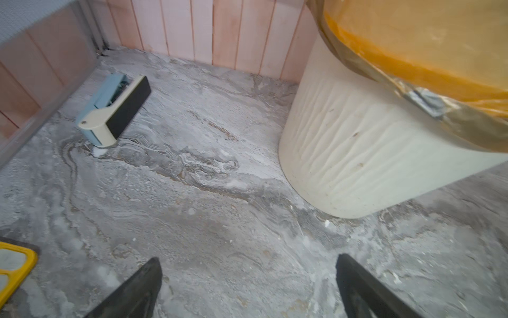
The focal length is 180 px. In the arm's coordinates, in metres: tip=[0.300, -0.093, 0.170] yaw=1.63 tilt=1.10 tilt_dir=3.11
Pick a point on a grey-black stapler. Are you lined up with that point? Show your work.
Grey-black stapler: pixel (115, 110)
Spot straight below the gripper: (224, 288)
Gap right in the image ≈ -0.194 m
Gap up in the image ≈ 0.221 m
Image right, in the arm's axes = (cos(yaw), sin(yaw)) = (cos(1.63), sin(1.63)) = (-0.059, 0.998)
Image up, in the arm's axes = (-sin(yaw), cos(yaw)) = (-0.998, -0.059)
Move = gap right × image right + gap up × image up = -0.194 × (-0.059, 0.998) + 0.221 × (-0.998, -0.059) = (-0.209, -0.207) m
Target = tip + move = (0.300, -0.093) + (-0.209, -0.207) = (0.091, -0.300) m
Distance to move = √((-0.209)² + (-0.207)²) = 0.294 m
Lined up (within 0.02 m)? 0.294 ≥ 0.02, so no
